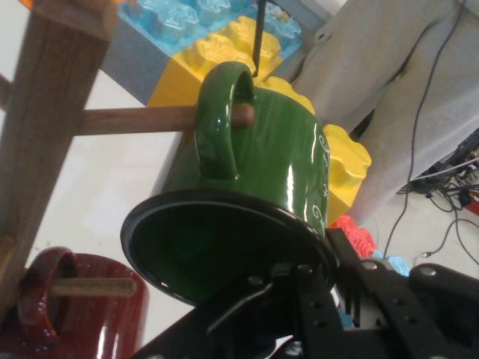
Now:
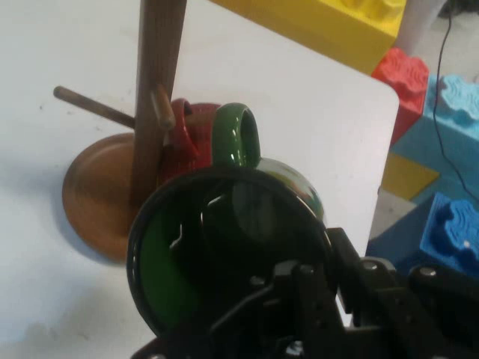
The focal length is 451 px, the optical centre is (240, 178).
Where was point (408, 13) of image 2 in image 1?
[365, 186]
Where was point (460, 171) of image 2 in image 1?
out of view
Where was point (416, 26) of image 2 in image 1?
[371, 200]
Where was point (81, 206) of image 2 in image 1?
out of view
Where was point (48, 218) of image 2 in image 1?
out of view
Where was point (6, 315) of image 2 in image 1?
out of view
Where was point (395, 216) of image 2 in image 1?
out of view
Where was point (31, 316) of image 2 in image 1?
out of view
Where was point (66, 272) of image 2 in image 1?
out of view
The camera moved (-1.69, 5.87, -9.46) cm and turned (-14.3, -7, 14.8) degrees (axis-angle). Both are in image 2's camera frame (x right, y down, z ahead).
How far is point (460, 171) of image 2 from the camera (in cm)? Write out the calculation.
In image 1: out of view, so can't triangulate
Depth ≈ 110.2 cm
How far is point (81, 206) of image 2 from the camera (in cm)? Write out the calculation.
In image 1: out of view, so can't triangulate
Depth ≈ 44.2 cm
